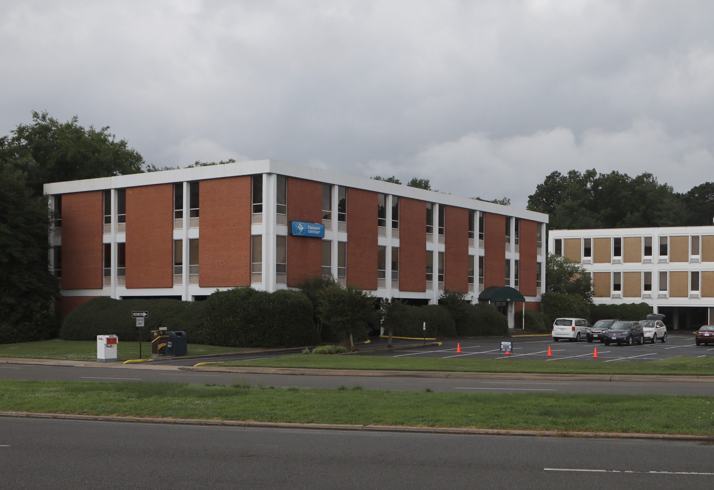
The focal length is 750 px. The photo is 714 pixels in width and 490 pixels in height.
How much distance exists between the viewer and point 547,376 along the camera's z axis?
24.1 meters

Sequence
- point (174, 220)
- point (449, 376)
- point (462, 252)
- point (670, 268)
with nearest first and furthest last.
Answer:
point (449, 376) < point (174, 220) < point (462, 252) < point (670, 268)

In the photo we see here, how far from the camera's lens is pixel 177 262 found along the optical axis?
4762 centimetres

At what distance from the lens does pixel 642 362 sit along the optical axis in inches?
1139

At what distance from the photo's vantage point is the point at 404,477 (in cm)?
904

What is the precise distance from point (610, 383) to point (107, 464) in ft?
53.9

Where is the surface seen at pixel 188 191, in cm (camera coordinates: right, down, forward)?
(-1067, -338, 4725)

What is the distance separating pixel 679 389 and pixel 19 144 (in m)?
58.2

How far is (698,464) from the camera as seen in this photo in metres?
9.72

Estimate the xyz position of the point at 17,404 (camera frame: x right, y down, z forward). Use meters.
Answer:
(-7.18, 3.37, 15.78)

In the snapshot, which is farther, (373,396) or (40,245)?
(40,245)

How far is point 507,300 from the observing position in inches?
2362

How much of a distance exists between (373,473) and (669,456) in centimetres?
422

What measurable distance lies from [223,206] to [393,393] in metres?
30.5

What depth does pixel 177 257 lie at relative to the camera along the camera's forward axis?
4756 centimetres

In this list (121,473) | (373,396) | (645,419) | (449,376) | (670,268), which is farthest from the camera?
(670,268)

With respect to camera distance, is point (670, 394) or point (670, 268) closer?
point (670, 394)

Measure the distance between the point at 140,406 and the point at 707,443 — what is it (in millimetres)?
10462

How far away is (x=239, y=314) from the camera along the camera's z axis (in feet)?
133

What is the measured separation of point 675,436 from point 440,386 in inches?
380

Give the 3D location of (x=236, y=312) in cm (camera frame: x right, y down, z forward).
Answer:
(-658, 370, 4081)

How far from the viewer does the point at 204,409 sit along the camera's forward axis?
14625 mm

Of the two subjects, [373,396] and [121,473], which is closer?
[121,473]
